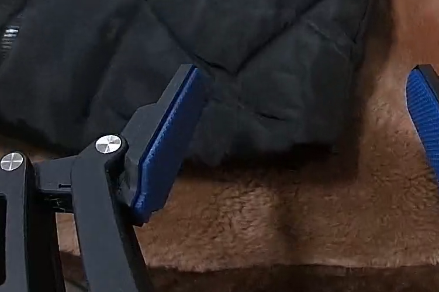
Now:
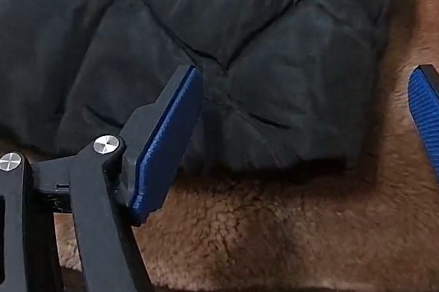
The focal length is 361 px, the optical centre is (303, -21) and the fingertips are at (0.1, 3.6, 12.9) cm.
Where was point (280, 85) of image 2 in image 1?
[280, 88]
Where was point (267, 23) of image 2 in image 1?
[269, 40]
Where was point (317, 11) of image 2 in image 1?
[308, 31]
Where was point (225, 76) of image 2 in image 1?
[235, 82]
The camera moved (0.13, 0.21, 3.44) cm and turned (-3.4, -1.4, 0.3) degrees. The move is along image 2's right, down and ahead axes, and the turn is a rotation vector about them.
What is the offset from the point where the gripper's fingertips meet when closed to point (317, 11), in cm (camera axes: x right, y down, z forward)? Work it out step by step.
In image 1: (308, 31)
Lens distortion: small
Corrected for the turn = (308, 31) rotated by (3.4, 1.4, -0.3) degrees = (317, 9)
Shift in y = 9 - 11 = -2 px, too small to triangulate
Depth by eye: about 13.5 cm
Right of the camera = (x - centre x) * depth / focal length = (317 - 303) * 13.5 / 361 = 0.5 cm
Down from the camera = (y - centre y) * depth / focal length = (11 - (-21)) * 13.5 / 361 = 1.2 cm
From the fingertips = (right, down, depth) - fingertips = (0.5, 1.2, 13.5) - (0.1, 3.6, 12.9) = (0.4, -2.4, 0.6) cm
Would the fingertips close on that exact spot? no
